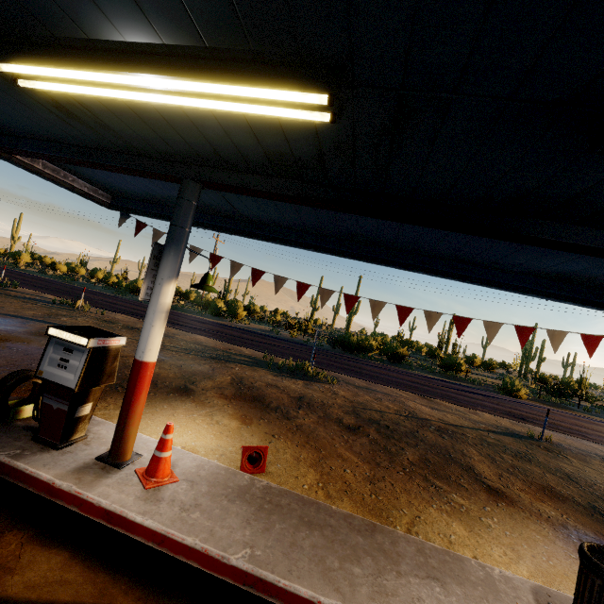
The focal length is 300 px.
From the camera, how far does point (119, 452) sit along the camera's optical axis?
3.96 metres

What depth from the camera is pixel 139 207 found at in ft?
22.9

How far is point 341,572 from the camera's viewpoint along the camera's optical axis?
313 cm

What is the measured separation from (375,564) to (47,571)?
124 inches

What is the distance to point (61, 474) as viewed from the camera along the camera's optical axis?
11.6ft

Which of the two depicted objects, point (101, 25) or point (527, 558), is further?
point (527, 558)

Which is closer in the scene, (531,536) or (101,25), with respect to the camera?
(101,25)

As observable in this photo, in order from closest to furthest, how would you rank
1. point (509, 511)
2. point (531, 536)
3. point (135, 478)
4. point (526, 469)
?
1. point (135, 478)
2. point (531, 536)
3. point (509, 511)
4. point (526, 469)

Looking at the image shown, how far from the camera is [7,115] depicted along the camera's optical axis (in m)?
4.02

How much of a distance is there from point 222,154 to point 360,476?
18.7ft

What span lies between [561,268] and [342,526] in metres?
4.83

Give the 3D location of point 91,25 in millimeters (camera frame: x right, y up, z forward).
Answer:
(-1477, 1933, 2115)

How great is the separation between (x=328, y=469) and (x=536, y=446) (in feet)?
27.1

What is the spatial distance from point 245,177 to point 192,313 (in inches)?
1004

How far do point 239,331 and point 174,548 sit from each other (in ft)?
60.6

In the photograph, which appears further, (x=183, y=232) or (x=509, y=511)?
(x=509, y=511)

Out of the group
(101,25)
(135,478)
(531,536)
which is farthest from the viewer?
(531,536)

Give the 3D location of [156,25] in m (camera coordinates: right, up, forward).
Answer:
(-0.96, 1.81, 1.98)

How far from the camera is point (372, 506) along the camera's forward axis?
475cm

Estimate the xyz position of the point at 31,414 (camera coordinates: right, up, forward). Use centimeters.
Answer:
(-401, -167, 448)

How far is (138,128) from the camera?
137 inches

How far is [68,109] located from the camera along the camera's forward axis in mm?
3434

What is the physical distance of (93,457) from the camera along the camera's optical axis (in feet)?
13.1
